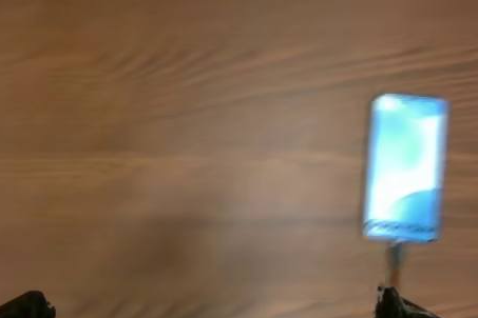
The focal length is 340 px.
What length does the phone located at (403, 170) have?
around 166 millimeters
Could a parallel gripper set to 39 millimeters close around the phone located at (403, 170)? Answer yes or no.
no
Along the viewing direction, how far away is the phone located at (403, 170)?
around 375 millimeters
